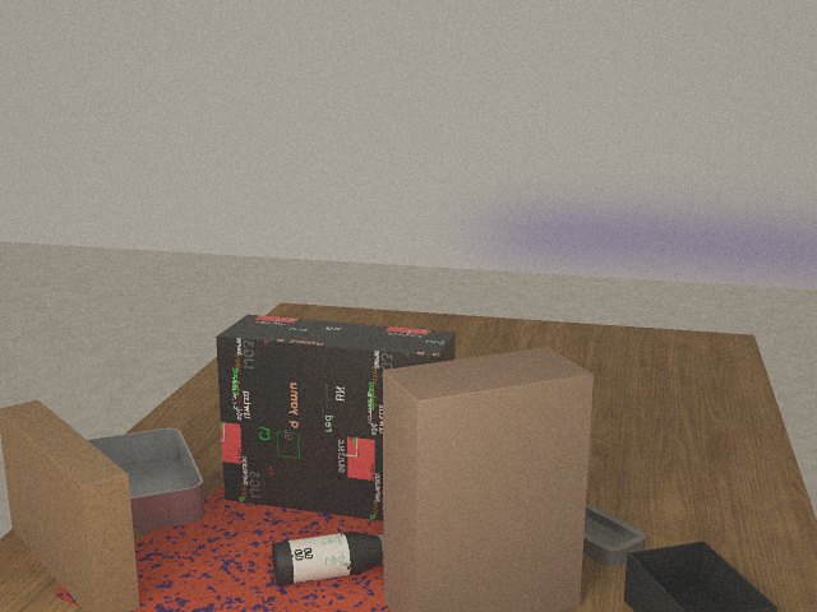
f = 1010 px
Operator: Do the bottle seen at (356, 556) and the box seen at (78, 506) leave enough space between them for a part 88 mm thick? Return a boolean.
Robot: true
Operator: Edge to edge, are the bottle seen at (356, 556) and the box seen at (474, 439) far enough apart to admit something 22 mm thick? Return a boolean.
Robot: true
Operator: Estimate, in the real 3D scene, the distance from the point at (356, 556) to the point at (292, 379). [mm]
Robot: 213 mm
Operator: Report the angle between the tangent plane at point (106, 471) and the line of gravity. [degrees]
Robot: 90 deg
